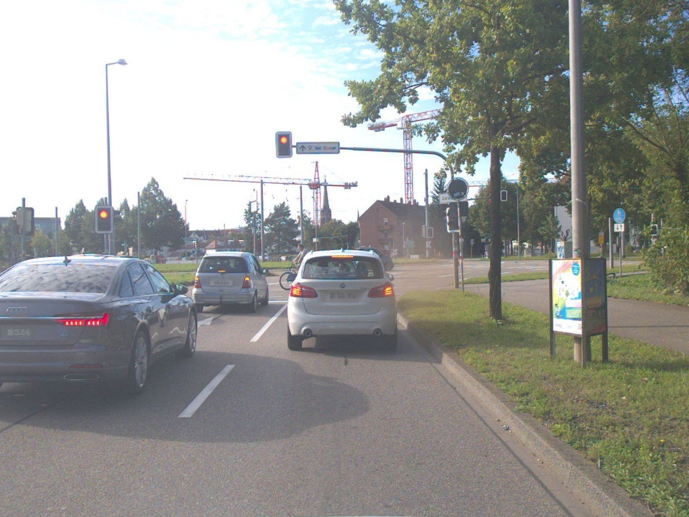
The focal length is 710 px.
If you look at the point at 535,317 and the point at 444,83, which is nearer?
the point at 444,83

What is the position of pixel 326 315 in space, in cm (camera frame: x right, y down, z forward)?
(-28, 84, 1093)

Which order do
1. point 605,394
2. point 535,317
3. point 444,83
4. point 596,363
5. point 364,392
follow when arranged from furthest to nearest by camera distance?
point 535,317 → point 444,83 → point 596,363 → point 364,392 → point 605,394

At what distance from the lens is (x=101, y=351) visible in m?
6.82

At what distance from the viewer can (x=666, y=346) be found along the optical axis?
31.5 feet

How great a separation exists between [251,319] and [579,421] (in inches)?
475

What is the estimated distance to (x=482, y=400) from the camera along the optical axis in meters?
7.52

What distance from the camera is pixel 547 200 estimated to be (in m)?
36.9

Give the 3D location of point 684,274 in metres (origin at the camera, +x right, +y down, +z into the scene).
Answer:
(7.52, 0.34, 15.64)

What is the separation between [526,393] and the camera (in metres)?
6.94

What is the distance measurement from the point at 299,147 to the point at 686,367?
21887mm

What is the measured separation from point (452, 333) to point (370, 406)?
452 centimetres

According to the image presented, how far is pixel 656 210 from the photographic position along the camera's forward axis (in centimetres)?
1605

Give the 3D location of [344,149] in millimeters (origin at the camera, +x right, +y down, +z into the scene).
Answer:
(6, -4193, 28664)

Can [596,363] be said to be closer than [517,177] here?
Yes

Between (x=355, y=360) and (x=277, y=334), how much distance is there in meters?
3.62

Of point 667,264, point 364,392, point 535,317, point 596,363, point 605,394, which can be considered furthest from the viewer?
point 667,264

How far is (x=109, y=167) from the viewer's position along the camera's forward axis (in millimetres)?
31581

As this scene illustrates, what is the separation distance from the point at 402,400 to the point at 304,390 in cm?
117

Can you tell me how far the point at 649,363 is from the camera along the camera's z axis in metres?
8.37

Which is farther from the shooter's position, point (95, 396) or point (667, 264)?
point (667, 264)

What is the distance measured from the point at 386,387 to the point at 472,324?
4.99m

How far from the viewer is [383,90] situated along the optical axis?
1445 centimetres
